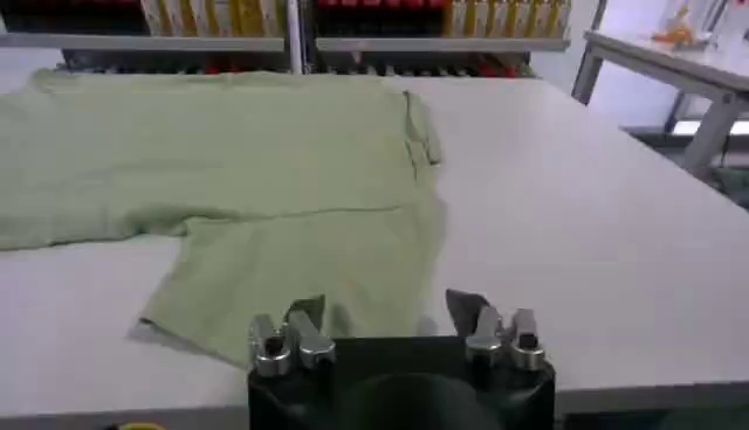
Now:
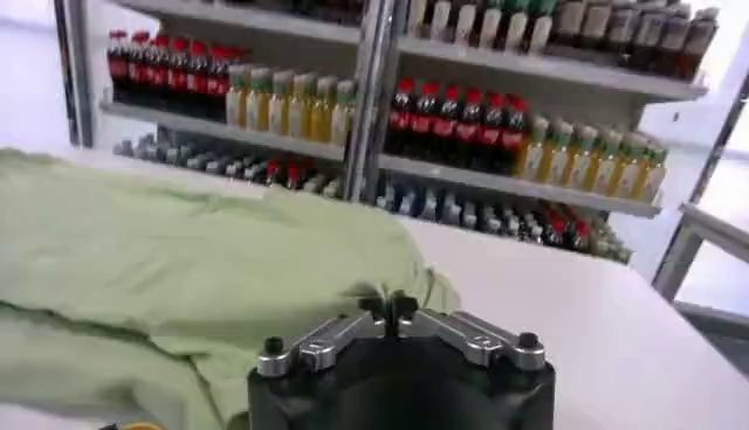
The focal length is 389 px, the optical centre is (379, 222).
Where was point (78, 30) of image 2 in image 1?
out of view
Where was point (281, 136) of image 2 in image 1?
[212, 37]
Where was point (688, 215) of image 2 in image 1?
[591, 41]
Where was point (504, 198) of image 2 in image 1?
[438, 59]
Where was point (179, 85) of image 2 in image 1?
[84, 1]
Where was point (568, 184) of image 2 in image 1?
[491, 33]
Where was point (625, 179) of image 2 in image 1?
[539, 19]
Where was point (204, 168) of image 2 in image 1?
hidden
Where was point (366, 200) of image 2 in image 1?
hidden
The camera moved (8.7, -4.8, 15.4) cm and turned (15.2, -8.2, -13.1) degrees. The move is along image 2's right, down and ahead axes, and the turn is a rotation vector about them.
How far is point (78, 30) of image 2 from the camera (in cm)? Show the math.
Same point in image 1: out of view, so can't triangulate
Estimated depth ≈ 187.9 cm
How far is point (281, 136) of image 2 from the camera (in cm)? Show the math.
Same point in image 1: (212, 37)
Lens distortion: small
Corrected for the turn = (212, 37) rotated by (-15.2, 8.2, 13.1) degrees = (315, 134)
Parallax in x = 315 - 281 = 34 px
Pixels from centre = 315 - 379 = -64 px
Depth = (focal length * move right - pixels from centre * move ahead) / parallax = (389 * 8.7 - (-64) * 15.4) / 34 = (3384.3 - (-985.6)) / 34 = 4369.9 / 34 = 128.5 cm
